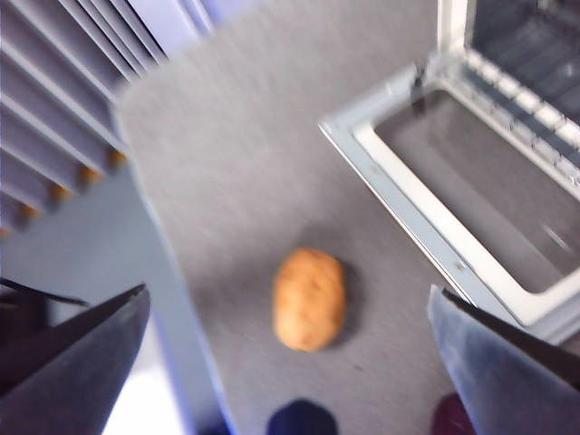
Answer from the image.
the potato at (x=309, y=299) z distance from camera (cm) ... 35
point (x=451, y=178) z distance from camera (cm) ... 42
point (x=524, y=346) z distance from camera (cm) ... 9
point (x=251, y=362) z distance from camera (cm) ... 40
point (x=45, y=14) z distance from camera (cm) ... 110
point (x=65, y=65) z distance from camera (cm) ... 122
